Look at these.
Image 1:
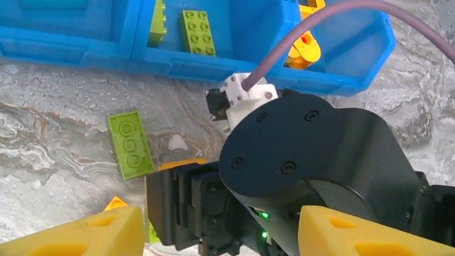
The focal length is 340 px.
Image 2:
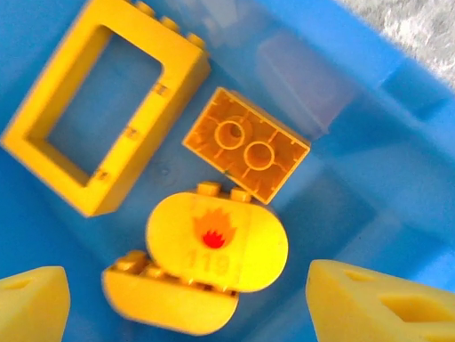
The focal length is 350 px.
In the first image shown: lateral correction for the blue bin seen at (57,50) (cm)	left: 15
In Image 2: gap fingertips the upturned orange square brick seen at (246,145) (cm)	8
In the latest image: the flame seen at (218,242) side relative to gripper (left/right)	right
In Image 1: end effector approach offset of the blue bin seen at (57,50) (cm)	22
